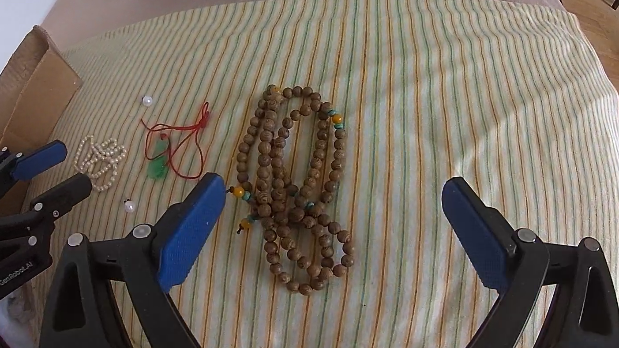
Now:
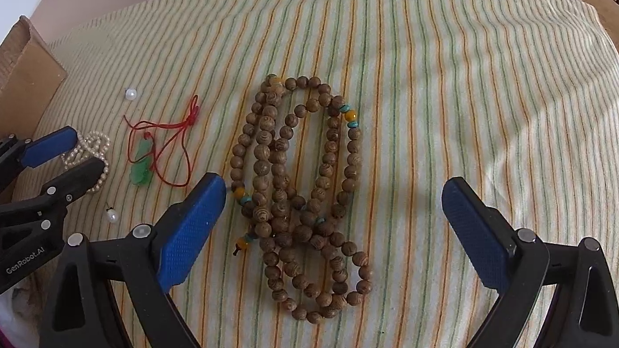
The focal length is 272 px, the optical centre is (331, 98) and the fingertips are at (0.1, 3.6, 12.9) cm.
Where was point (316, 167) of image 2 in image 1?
[308, 161]
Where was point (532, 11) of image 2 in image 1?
[509, 23]
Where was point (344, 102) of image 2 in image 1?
[332, 108]
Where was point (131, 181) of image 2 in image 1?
[148, 175]
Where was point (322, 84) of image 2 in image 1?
[313, 93]
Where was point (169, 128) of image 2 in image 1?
[183, 130]
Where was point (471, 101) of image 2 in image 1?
[444, 106]
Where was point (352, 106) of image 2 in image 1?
[339, 111]
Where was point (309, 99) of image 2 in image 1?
[303, 105]
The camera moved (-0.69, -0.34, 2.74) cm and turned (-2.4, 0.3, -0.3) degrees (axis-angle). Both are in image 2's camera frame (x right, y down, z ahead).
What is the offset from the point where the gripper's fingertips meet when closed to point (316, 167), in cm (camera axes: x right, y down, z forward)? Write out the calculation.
Match in image 1: (308, 161)
Lens distortion: small
Corrected for the turn = (308, 161) rotated by (2.4, -0.3, 0.3) degrees = (306, 149)
Parallax in y = 149 - 167 = -18 px
Pixels from centre = 149 - 98 = 51 px
Depth = (focal length · move down - pixels from centre · move ahead) / parallax = (272 · (-0.34) - 51 · 2.74) / (-18) = (-92.48 - 139.74) / (-18) = -232.22 / (-18) = 12.9 cm
Right of the camera = (x - centre x) · depth / focal length = (316 - 331) · 12.9 / 272 = -0.7 cm
Down from the camera = (y - centre y) · depth / focal length = (167 - 98) · 12.9 / 272 = 3.3 cm
From the fingertips = (right, down, depth) - fingertips = (-0.7, 3.3, 12.9) - (0.1, 3.6, 12.9) = (-0.8, -0.3, 0.0) cm
Between the fingers? yes
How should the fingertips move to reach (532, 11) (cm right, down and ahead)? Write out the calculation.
Match in image 1: (509, 23)
Lens distortion: too large to triangulate
Depth ≈ 17.8 cm
Right of the camera ≈ 17.3 cm
Down from the camera ≈ -7.4 cm
From the fingertips = (right, down, depth) - fingertips = (17.3, -7.4, 17.8) - (0.1, 3.6, 12.9) = (17.2, -11.0, 4.9) cm
Between the fingers? no
